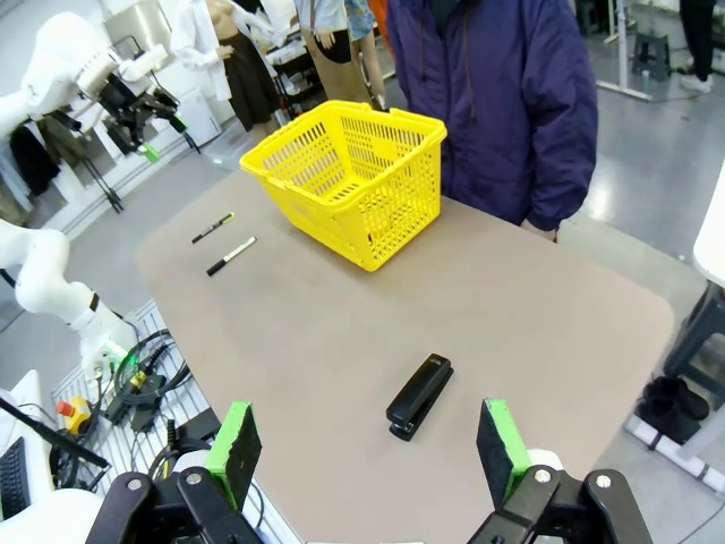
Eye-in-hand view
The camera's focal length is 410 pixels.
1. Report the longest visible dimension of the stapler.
approx. 4.8 inches
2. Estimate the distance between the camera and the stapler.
approx. 19.8 inches
